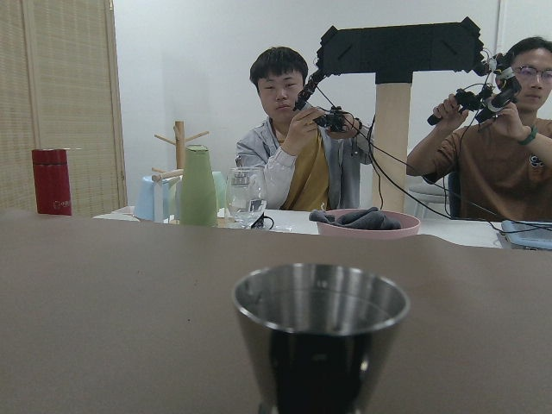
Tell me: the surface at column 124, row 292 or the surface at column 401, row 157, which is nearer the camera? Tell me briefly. That would be the surface at column 124, row 292.
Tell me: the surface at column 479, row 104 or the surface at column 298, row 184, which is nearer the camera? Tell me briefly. That would be the surface at column 479, row 104.
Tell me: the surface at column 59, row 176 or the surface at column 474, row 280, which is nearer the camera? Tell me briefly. That would be the surface at column 474, row 280.
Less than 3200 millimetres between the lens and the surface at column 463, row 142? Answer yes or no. yes
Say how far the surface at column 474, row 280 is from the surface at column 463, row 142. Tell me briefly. Straight line: 1197 millimetres.
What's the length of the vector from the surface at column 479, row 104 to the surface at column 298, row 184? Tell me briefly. I'd say 595 millimetres.
